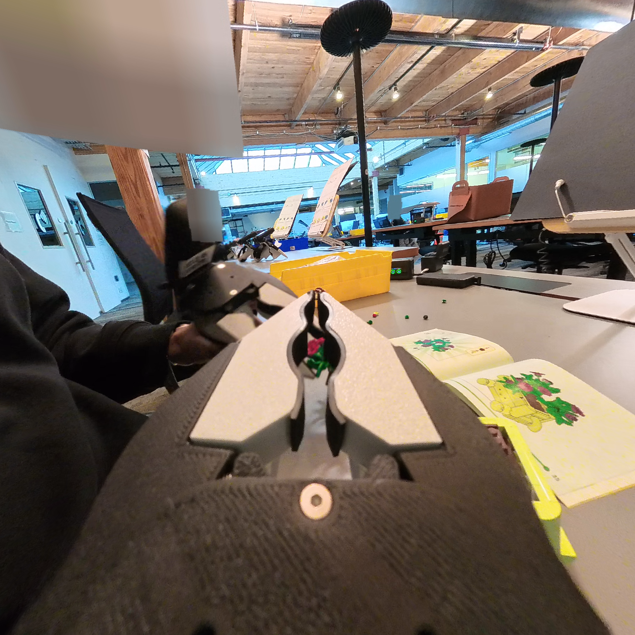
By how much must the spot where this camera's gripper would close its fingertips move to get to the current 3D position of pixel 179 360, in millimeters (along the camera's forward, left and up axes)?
(186, 175, -69)

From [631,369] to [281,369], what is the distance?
0.372 m

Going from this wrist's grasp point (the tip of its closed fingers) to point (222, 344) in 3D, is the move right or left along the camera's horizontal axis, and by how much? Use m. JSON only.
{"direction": "left", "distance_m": 0.085}

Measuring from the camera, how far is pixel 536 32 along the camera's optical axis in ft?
13.223

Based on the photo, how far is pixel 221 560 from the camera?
0.043 meters

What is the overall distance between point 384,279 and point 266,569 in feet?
2.178

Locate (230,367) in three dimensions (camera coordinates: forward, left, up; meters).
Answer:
(0.085, 0.028, -0.016)

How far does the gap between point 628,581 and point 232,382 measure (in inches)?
7.93

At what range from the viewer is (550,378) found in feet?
0.775

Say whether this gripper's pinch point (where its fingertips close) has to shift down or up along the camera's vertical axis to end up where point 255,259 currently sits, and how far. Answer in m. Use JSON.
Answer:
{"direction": "up", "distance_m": 0.292}

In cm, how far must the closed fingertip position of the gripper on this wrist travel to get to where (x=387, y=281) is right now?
55.5

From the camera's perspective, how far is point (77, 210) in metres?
4.400

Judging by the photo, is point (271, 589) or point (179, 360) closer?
point (271, 589)

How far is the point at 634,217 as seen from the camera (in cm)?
31.9

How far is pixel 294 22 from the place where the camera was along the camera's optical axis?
3.248 m

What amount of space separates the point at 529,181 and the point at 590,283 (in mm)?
245

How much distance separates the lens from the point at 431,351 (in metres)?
0.323

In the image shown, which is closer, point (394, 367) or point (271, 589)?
point (271, 589)

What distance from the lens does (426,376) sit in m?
0.082

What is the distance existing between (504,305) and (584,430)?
0.340 m

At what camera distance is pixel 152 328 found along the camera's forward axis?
347 millimetres

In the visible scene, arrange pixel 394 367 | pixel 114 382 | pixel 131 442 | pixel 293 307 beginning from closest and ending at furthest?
pixel 131 442 → pixel 394 367 → pixel 293 307 → pixel 114 382

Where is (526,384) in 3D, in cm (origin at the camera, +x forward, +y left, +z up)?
(23.2, -18.2, -5.8)

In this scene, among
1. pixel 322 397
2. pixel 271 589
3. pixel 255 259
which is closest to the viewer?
pixel 271 589

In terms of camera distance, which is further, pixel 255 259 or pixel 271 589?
pixel 255 259

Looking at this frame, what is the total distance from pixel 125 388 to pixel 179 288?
0.616 feet

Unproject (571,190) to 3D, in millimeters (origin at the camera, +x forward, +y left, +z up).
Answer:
(415, -396, 197)
